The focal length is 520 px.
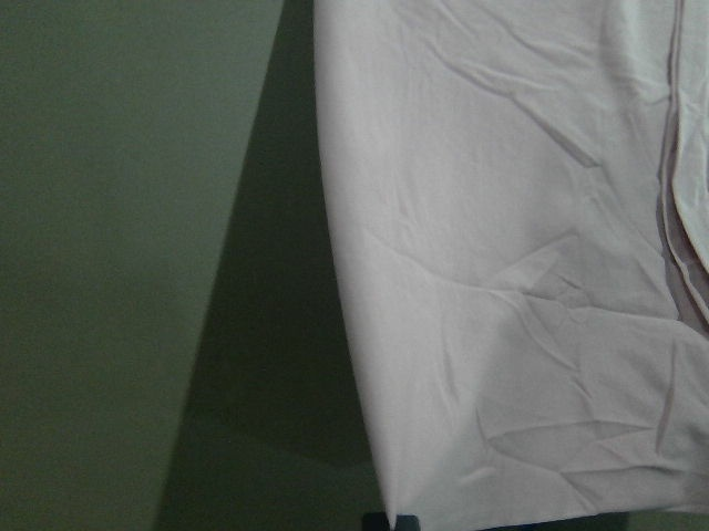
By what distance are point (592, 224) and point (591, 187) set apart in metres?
0.023

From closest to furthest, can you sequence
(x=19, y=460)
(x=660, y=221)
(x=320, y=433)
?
(x=19, y=460) < (x=320, y=433) < (x=660, y=221)

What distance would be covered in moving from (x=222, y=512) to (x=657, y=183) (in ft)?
1.074

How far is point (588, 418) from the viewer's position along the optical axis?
27.9 cm

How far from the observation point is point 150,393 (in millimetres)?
247

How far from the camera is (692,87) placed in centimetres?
36.1

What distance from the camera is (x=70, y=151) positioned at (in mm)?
239

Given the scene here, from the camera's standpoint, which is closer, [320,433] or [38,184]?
[38,184]

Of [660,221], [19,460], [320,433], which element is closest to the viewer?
[19,460]

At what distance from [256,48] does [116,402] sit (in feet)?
0.632

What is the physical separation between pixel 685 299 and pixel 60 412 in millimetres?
352

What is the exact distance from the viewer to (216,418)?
0.258m

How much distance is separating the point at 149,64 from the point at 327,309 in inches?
6.02

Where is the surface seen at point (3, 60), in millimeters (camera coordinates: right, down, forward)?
(-158, -94, 230)

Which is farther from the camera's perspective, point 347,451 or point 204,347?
point 347,451

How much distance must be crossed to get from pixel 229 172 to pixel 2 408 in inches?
5.87

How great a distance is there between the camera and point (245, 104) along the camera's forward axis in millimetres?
271

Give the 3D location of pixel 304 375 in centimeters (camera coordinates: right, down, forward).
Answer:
(-2.7, 5.7, 27.5)

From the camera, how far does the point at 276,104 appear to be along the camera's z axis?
277 mm

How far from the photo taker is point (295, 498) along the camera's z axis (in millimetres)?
271

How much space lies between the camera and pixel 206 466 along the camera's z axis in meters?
0.255

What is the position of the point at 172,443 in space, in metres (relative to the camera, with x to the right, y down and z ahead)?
(-0.089, 0.085, 0.250)

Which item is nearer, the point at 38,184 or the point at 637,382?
the point at 38,184
